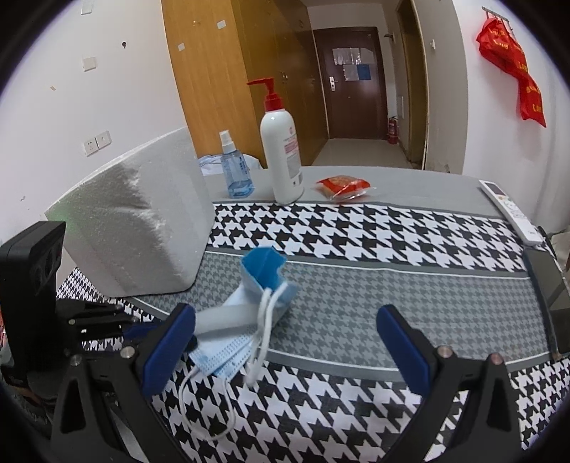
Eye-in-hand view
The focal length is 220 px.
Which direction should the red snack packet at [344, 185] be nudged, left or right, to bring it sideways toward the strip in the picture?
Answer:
left
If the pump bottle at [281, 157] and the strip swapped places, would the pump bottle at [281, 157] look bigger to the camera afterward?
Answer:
yes
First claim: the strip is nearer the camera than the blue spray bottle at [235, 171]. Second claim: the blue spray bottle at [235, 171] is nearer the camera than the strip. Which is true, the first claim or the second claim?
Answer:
the first claim
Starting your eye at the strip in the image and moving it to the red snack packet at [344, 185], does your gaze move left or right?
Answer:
right
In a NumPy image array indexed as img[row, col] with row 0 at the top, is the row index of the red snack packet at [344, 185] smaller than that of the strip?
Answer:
yes
